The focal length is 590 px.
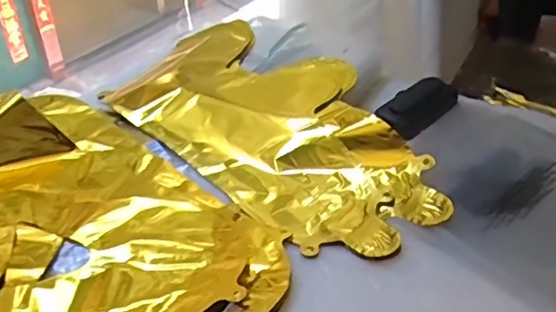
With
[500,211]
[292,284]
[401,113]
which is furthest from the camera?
[401,113]

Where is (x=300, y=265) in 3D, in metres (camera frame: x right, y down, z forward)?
(0.018, 0.088, 0.470)

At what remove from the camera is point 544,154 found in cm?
57.5

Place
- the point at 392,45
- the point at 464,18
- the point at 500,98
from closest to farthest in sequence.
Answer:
1. the point at 500,98
2. the point at 392,45
3. the point at 464,18

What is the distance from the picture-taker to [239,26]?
76.1cm

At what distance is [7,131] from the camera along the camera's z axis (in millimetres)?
560

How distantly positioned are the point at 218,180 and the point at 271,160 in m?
0.056

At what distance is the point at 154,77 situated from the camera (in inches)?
27.72

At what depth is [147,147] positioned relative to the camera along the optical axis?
1.980ft

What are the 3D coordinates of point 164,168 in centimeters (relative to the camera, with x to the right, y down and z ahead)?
(-11.1, 1.2, 57.6)

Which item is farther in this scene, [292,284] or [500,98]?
[500,98]

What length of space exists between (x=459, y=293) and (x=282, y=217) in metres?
0.160

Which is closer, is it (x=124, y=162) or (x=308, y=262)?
(x=308, y=262)

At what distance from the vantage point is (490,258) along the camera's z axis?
46.6 centimetres

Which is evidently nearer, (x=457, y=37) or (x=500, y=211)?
(x=500, y=211)

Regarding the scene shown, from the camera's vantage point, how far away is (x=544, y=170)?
0.555m

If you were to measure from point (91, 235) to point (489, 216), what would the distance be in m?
0.336

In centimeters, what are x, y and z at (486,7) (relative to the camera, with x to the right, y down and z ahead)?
(43.7, -31.1, 123.2)

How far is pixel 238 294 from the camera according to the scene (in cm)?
43.3

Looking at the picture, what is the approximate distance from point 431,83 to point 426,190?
0.193 meters

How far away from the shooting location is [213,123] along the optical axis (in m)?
0.614

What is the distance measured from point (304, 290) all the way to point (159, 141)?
0.834 feet

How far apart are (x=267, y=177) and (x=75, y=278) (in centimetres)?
19.6
